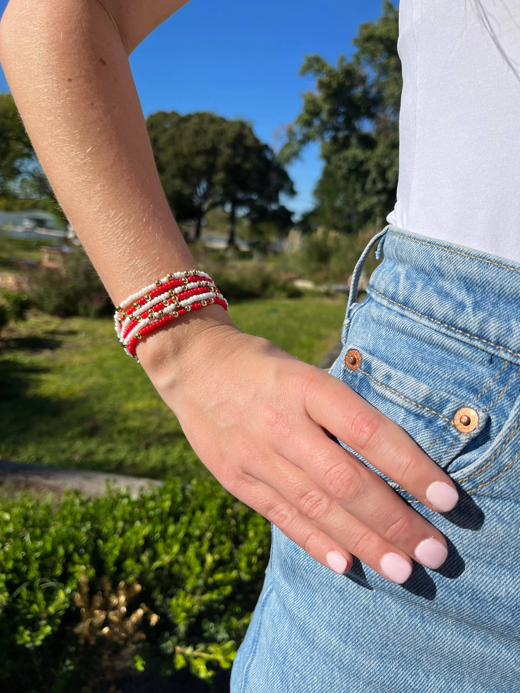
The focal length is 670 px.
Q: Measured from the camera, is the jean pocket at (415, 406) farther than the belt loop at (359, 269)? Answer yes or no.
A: no
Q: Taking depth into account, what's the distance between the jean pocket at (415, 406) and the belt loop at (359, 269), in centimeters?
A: 9.0 cm
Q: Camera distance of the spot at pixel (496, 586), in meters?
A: 0.286 m
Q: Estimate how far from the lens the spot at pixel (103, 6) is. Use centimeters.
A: 32.9 cm
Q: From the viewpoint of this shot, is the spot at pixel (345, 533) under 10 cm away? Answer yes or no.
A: no
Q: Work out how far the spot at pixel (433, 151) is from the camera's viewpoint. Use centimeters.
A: 30.4 cm
